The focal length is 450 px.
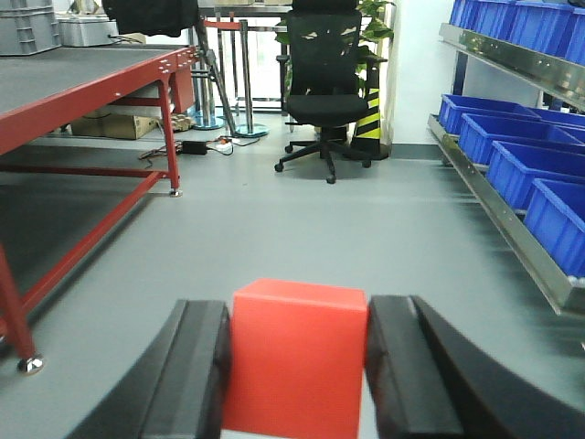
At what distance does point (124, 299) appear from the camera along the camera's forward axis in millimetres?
1763

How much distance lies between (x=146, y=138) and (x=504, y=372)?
3.760 m

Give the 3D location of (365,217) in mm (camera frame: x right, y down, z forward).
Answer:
(380, 77, 2365)

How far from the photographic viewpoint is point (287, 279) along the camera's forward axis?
186.6cm

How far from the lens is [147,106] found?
243.7 cm

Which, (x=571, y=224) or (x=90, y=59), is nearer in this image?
(x=571, y=224)

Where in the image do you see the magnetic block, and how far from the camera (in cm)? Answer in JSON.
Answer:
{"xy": [297, 358], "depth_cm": 10.4}

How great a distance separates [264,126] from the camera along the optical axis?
375.5cm

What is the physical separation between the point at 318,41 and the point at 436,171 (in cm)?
113.3

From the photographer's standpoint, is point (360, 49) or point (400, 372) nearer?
point (400, 372)

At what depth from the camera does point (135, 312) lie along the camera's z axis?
1694 mm

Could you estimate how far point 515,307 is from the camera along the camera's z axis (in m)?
1.704

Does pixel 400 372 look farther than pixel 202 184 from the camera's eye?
No

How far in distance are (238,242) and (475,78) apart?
186.1 centimetres

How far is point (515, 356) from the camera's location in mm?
1484

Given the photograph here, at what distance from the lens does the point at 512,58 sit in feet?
5.465

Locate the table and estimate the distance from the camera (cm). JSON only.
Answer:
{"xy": [101, 87], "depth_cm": 176.9}

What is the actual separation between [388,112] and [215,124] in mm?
1477

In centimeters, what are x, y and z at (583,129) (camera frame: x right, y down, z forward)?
(150.2, -37.7, 235.4)
